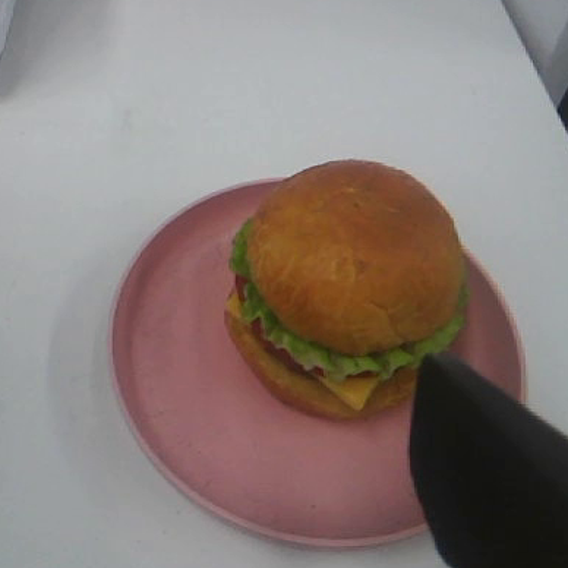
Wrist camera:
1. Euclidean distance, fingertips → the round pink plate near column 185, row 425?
24.7 cm
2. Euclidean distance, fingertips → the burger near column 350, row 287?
19.9 cm
